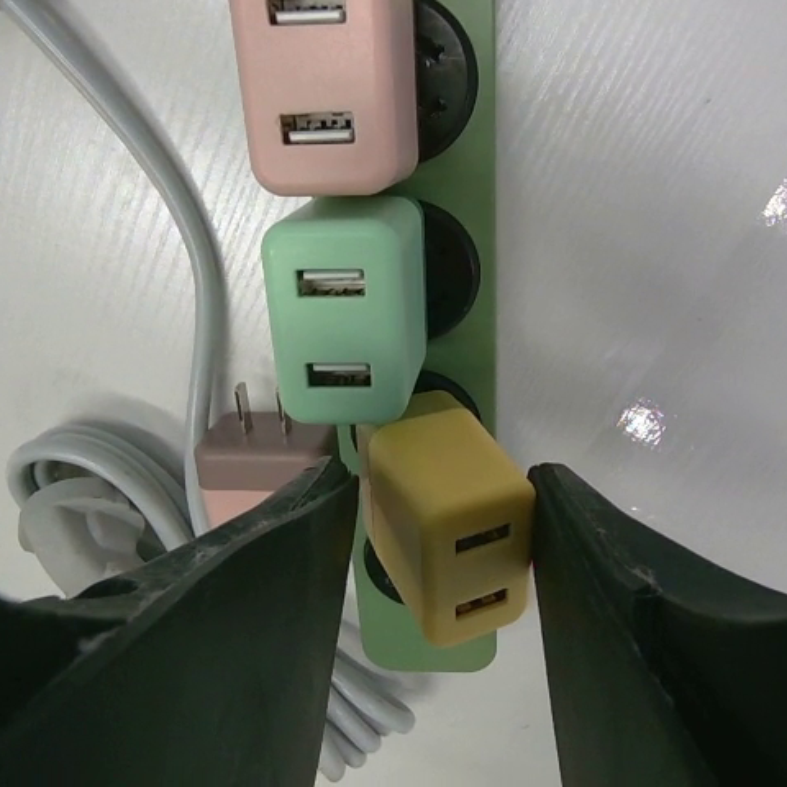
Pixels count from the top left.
<question>Figure out whether the teal adapter lies left or right of the hand. Reply in plain English.</question>
<answer>I'd say left.</answer>
<question>What's the fingertip-to-target distance if the target is the green power strip? Reply in plain English.</question>
<answer>The gap is 2.7 inches.</answer>
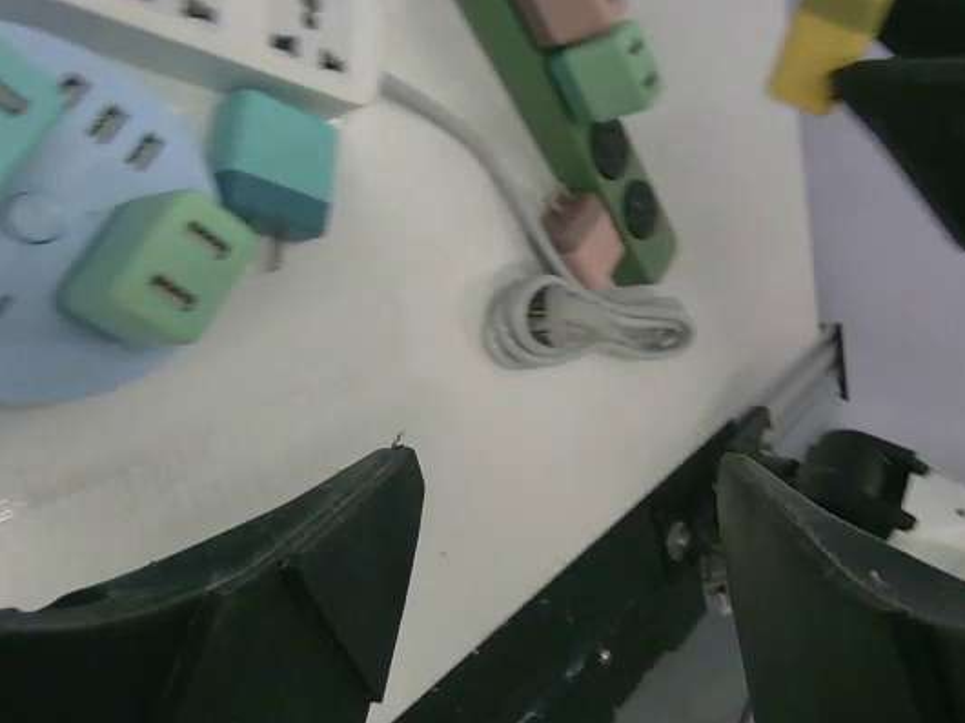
<question>Figure out whether the white power strip at pixel (219, 13) lies left or right of the hand. Reply in plain English.</question>
<answer>I'd say left.</answer>
<question>What's the fingertip-to-target distance if the target is the round blue socket hub? Reply in plain English.</question>
<answer>The gap is 7.1 inches.</answer>
